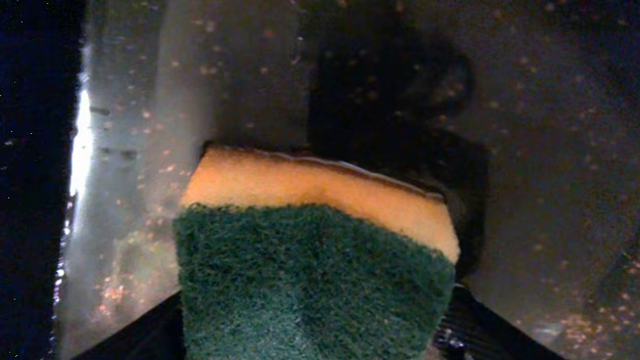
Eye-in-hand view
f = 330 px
[request] How far away does the sponge @ 312,272 sit from the point where this was shot? Answer in cm. Just the number.
[reply] 7.0
[request] What's the z-distance of pixel 369,298 from the camera? Answer in cm. Just the number.
[reply] 6.9
[request] I want to know how far pixel 157,89 is from the camera. Answer in cm. Just the number.
[reply] 7.5
